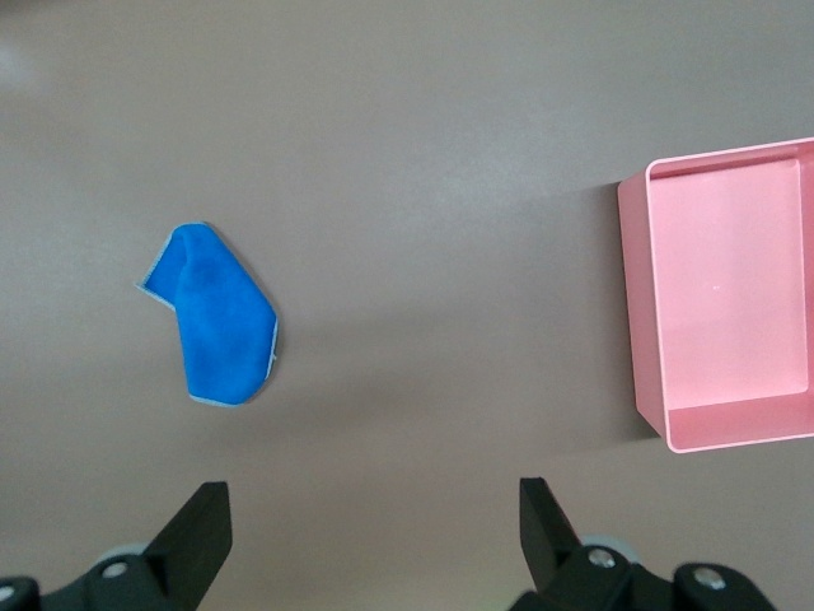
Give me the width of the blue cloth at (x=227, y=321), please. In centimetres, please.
11.5 cm
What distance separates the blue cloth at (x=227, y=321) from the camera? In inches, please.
24.6 in
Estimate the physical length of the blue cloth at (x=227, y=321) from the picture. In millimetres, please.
234 mm
